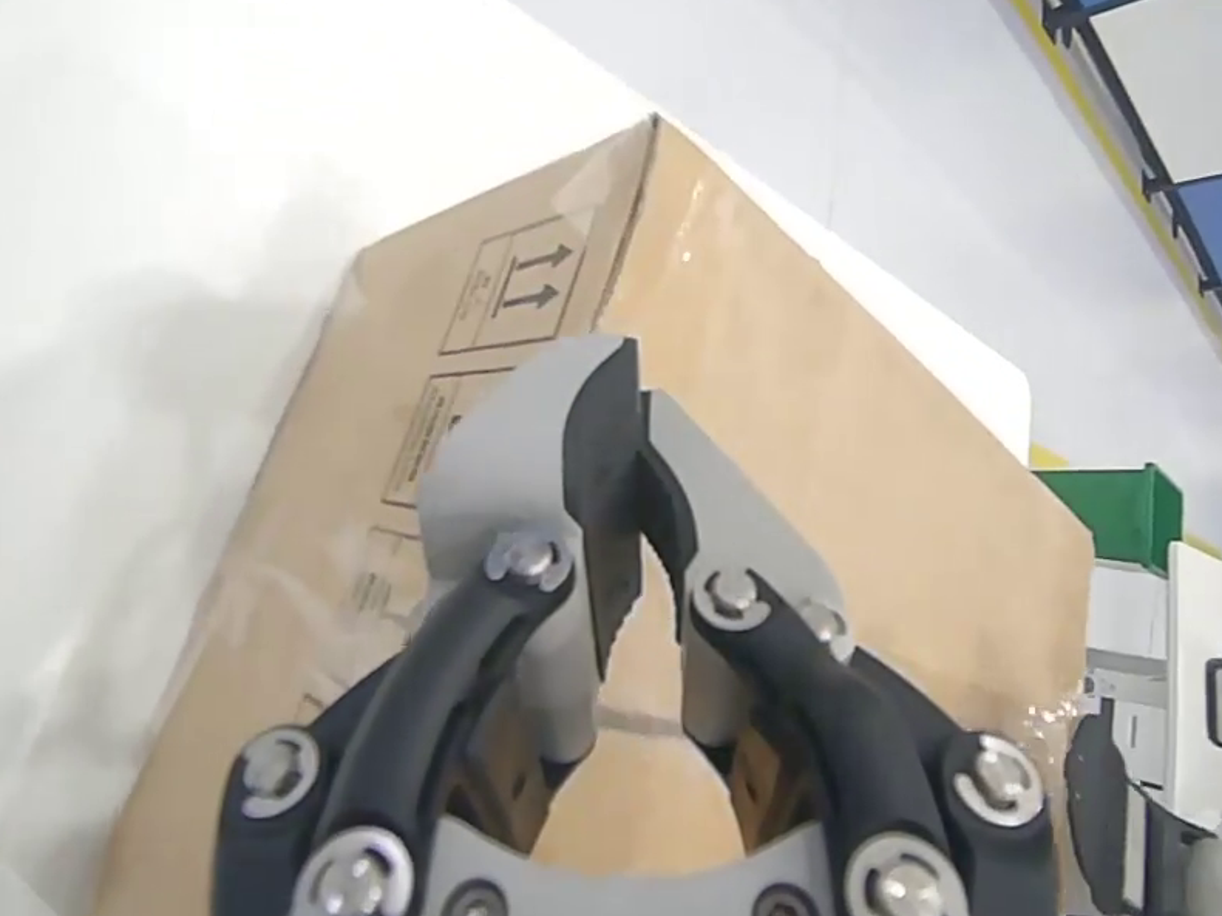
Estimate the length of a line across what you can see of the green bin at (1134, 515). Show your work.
Physical size: about 21.2 cm
Opposite edges: (1108, 470), (1115, 559)
Apparent size = sqrt((1115 - 1108)^2 + (559 - 470)^2) = 89 px
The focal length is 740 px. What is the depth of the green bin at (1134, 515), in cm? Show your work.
Depth = focal length * physical size / apparent size = 740 * 21.2 / 89 = 176.3 cm
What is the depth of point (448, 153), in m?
0.299
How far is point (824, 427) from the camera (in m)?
0.192
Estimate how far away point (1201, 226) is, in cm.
373.4
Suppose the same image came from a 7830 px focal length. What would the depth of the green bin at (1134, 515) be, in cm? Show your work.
Depth = focal length * physical size / apparent size = 7830 * 21.2 / 89 = 1865.1 cm
